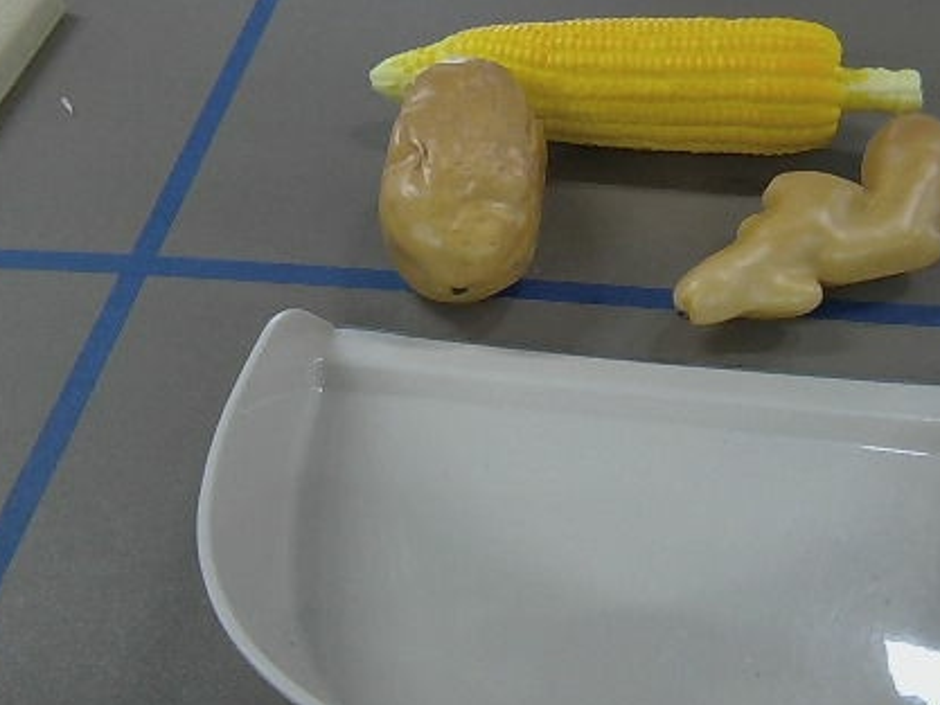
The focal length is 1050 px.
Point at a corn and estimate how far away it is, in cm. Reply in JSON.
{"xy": [630, 84], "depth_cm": 38.7}
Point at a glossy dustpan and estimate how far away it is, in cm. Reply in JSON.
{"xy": [650, 620], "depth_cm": 28.8}
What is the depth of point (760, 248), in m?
0.347
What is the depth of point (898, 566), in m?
0.297
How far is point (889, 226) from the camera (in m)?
0.352
